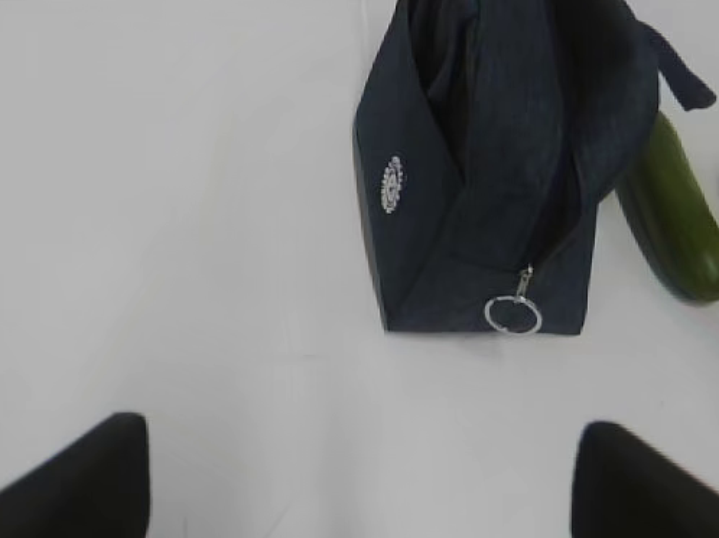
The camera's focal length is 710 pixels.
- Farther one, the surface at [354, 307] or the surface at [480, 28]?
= surface at [354, 307]
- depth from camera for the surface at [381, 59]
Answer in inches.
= 15.1
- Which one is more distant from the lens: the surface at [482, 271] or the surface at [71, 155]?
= surface at [71, 155]
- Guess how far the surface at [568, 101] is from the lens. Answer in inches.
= 10.5
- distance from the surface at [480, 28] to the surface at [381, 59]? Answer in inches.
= 5.0
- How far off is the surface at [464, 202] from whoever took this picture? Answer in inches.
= 11.0
